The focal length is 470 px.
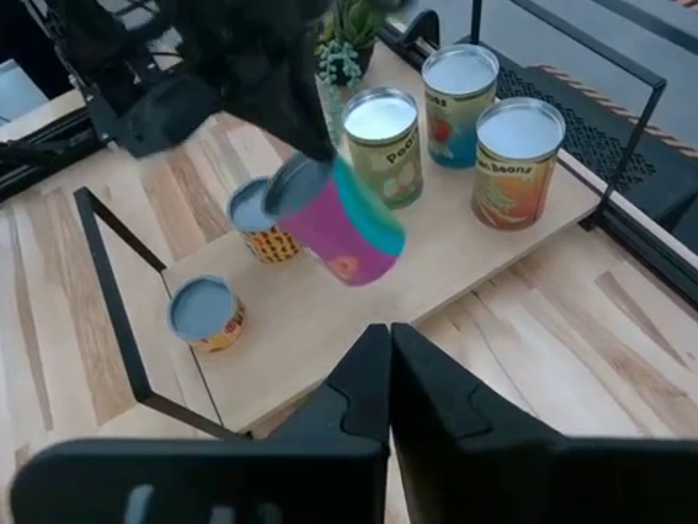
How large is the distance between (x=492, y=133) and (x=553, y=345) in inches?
7.83

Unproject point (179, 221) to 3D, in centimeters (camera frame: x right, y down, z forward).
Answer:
(-21.1, -5.0, 58.8)

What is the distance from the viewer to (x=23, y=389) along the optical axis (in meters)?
0.503

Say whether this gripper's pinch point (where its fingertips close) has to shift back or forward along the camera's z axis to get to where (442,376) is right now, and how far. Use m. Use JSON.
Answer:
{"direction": "back", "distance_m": 0.031}

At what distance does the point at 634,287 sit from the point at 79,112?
0.788 meters

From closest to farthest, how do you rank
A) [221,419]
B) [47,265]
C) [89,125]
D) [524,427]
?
[524,427]
[221,419]
[47,265]
[89,125]

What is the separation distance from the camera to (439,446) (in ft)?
0.214

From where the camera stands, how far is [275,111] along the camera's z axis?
0.926 feet

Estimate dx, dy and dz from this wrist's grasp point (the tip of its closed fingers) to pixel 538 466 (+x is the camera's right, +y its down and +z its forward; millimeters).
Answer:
(7, -2, -70)

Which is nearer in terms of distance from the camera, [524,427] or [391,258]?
[524,427]

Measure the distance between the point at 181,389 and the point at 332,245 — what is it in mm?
265

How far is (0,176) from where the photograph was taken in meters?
0.682

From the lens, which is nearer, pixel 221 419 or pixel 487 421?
pixel 487 421

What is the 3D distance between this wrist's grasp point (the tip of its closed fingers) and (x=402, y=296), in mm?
326

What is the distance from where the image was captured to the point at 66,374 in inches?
19.82

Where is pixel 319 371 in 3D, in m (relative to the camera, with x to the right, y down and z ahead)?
(-0.026, 0.095, 0.410)

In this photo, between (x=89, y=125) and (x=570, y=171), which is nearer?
(x=570, y=171)

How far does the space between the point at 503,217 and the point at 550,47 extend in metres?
1.806

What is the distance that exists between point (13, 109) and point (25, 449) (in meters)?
0.712

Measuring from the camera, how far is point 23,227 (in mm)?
634

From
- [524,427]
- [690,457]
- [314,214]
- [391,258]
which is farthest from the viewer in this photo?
[391,258]

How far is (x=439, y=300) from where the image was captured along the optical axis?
424 millimetres

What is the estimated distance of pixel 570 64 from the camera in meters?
1.826

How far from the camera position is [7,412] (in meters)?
0.491

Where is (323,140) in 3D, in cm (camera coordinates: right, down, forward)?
(-1.7, -7.9, 30.8)

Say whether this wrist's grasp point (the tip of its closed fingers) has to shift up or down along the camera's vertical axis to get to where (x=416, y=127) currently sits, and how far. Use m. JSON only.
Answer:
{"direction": "up", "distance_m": 0.138}

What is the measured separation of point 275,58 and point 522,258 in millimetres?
326
